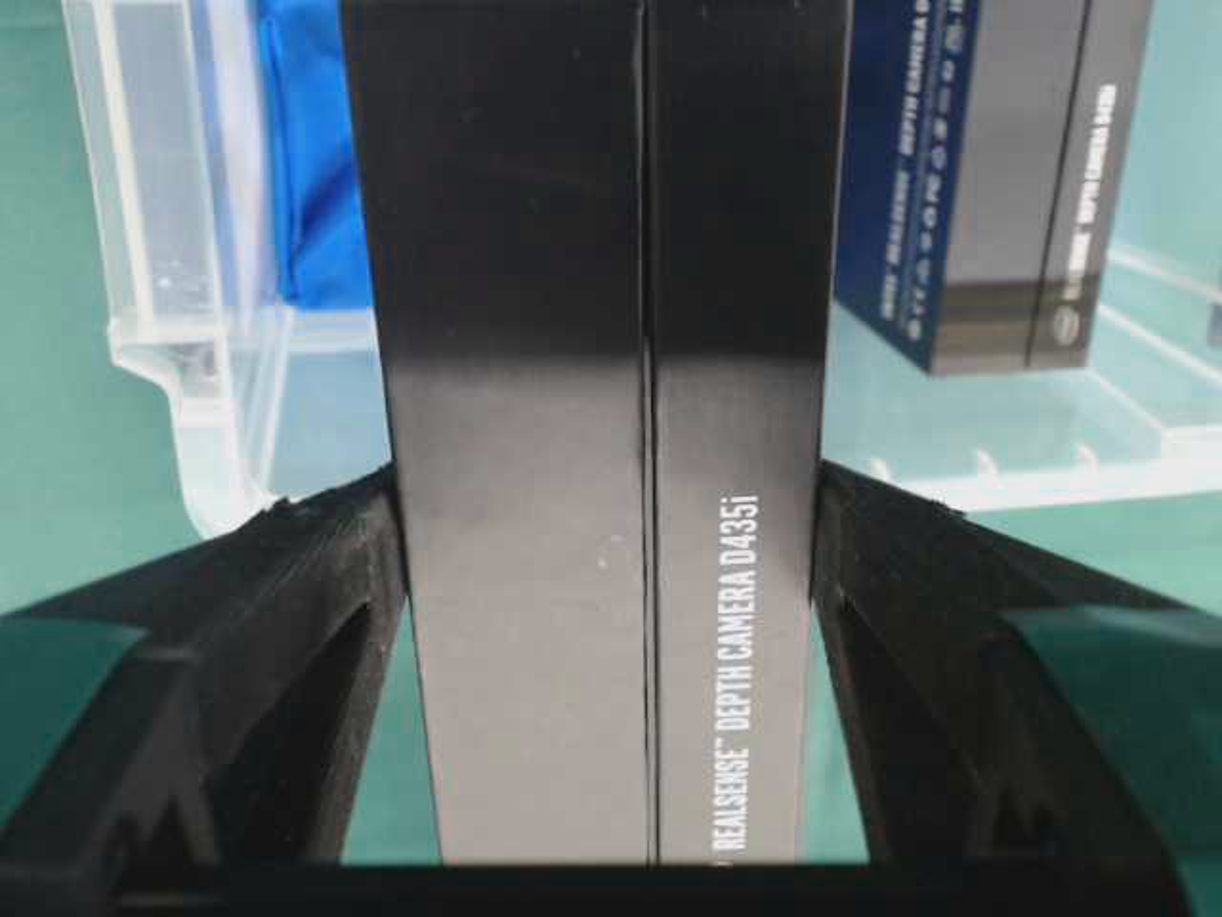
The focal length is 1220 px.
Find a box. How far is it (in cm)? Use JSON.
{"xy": [602, 383], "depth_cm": 14.8}
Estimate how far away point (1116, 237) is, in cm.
46.5
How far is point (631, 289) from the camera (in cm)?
14.3
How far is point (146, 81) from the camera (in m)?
0.24
